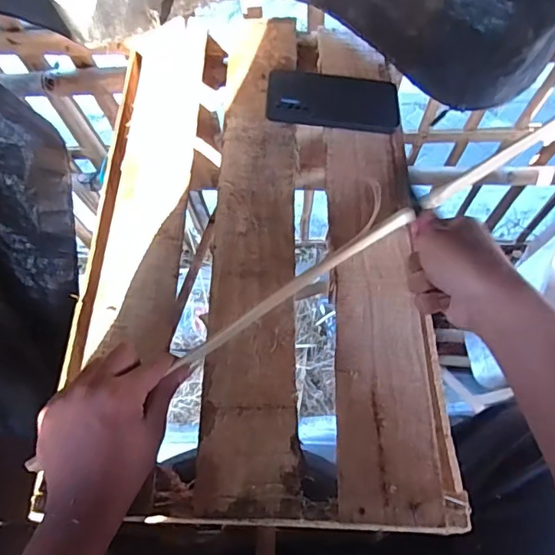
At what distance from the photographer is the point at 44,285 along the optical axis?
805 mm

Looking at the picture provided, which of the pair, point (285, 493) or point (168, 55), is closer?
point (285, 493)

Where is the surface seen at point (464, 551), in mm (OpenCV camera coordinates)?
(165, 243, 447)

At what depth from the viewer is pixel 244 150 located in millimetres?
580

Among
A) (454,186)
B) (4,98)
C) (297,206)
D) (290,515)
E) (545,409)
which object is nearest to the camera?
(545,409)

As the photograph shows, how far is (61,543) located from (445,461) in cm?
31.3

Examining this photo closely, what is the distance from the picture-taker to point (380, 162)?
57.6cm

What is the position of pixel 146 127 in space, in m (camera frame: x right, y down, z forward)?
(-0.155, -0.177, 0.595)

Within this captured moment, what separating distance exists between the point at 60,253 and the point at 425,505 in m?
0.63

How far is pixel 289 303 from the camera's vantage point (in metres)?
0.49

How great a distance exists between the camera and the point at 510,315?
356 mm

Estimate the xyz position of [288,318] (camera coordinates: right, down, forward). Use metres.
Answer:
(0.011, 0.039, 0.485)

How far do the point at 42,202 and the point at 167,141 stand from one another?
245 mm

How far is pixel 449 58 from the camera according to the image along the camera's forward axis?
1.841 ft

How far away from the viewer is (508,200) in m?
1.21

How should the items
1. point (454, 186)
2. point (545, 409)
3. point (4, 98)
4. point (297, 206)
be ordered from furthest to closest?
point (297, 206), point (4, 98), point (454, 186), point (545, 409)

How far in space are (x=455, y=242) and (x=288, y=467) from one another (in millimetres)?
227

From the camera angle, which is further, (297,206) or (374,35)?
(297,206)

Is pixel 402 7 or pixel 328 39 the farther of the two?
pixel 328 39

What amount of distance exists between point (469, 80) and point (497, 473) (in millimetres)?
421

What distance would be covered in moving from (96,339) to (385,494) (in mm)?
289

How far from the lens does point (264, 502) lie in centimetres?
40.1

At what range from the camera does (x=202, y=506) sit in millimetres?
401
